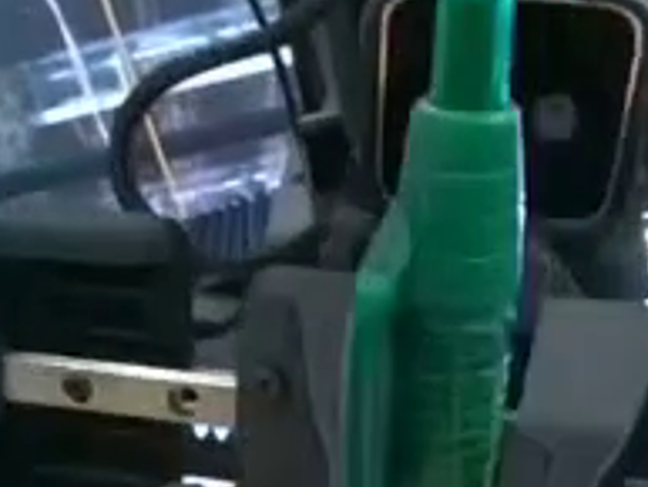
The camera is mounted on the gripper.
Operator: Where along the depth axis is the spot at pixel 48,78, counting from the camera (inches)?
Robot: 143.1 in
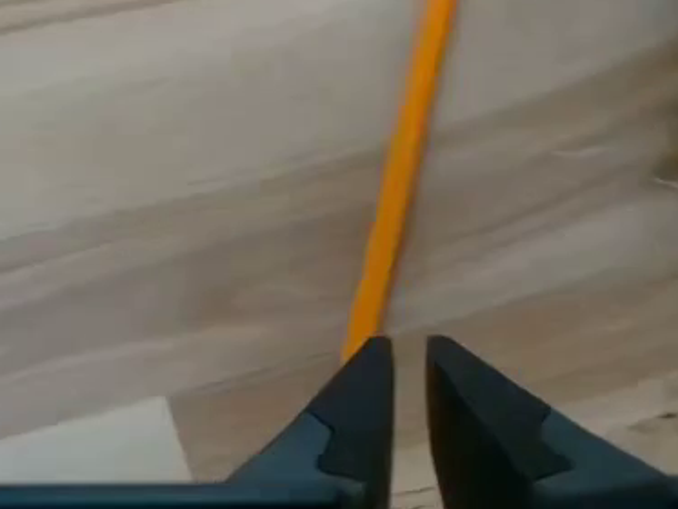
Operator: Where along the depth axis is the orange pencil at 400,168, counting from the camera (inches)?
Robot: 6.2 in
